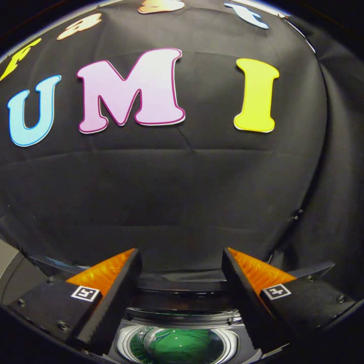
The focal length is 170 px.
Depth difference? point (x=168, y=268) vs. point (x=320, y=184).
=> about 23.7 cm
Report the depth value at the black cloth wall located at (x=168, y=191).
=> about 57.8 cm
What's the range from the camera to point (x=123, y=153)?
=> about 51.5 cm
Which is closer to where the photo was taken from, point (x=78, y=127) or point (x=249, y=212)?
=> point (x=78, y=127)
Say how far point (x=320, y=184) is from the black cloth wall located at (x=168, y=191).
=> about 64.0 cm
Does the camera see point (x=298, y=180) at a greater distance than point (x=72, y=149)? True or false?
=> true
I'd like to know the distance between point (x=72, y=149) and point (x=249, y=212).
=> about 73.9 cm
